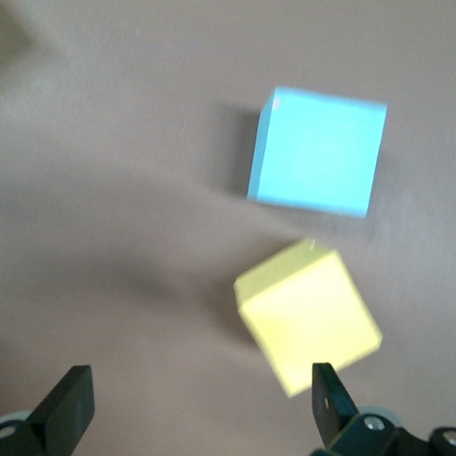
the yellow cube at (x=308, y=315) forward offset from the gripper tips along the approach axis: 3.9 centimeters
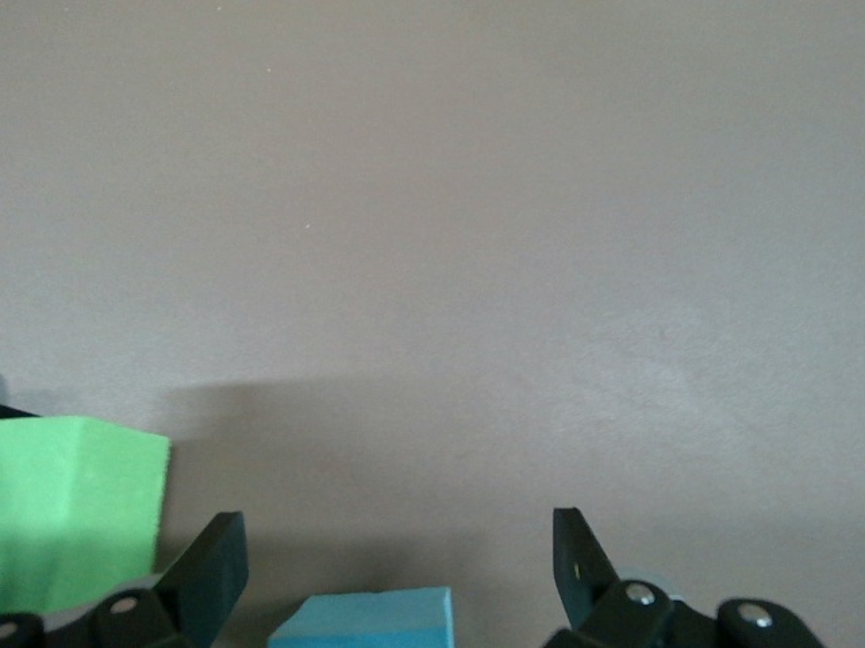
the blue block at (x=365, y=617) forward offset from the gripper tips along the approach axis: 1.9 centimeters
